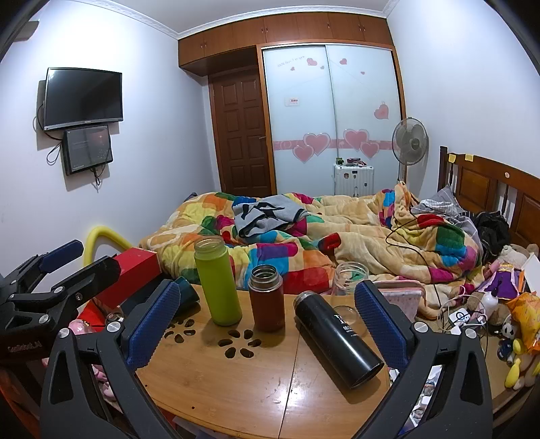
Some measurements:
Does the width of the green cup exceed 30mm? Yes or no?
Yes

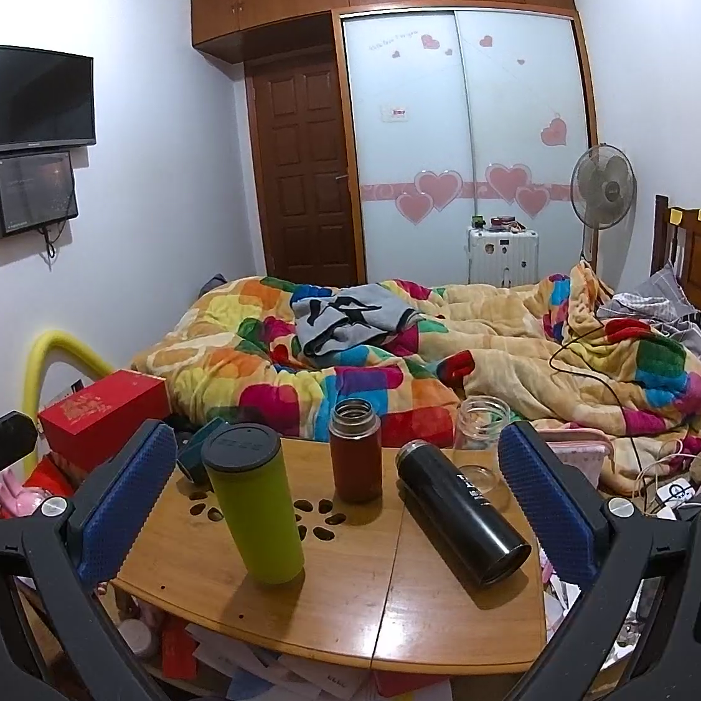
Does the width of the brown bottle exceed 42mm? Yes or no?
Yes

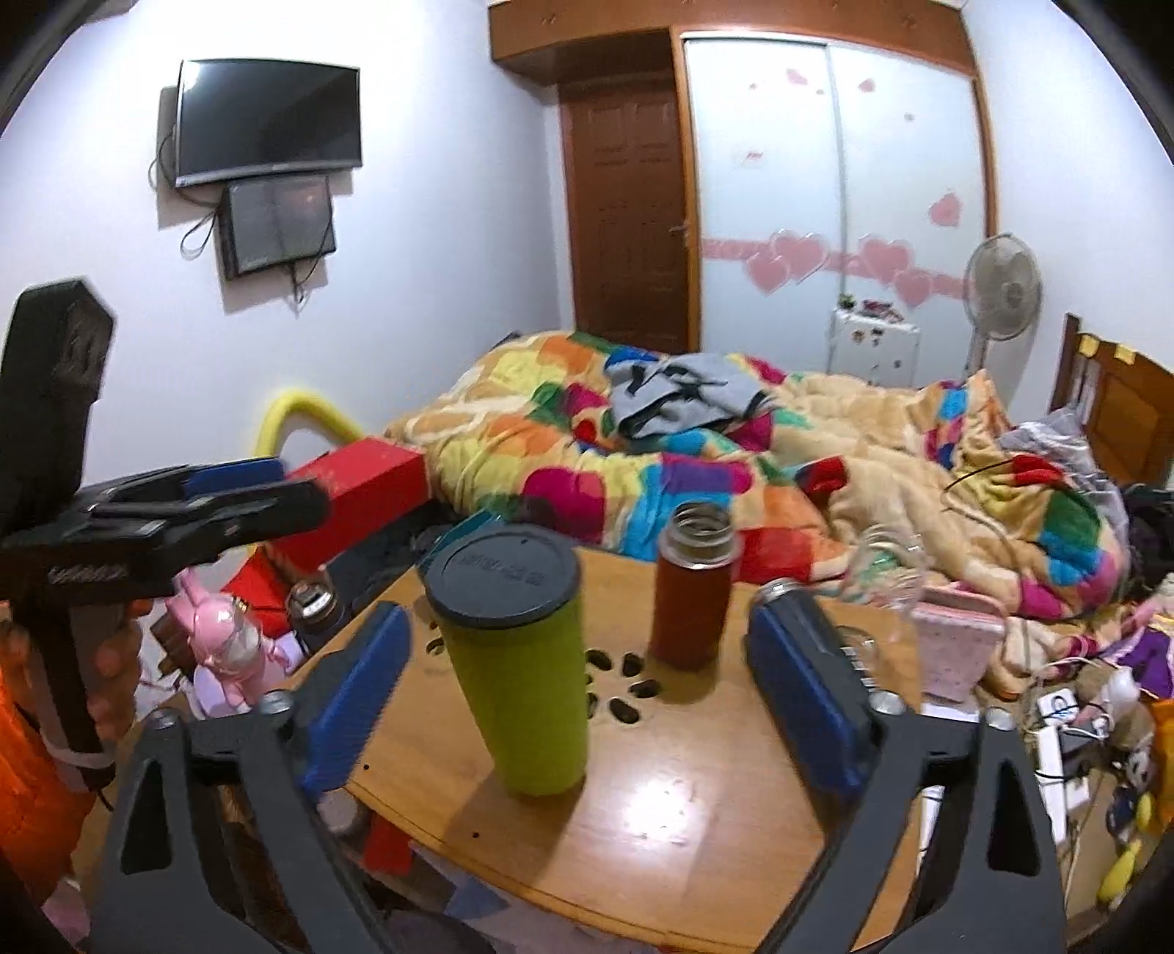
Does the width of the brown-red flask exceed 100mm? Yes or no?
No

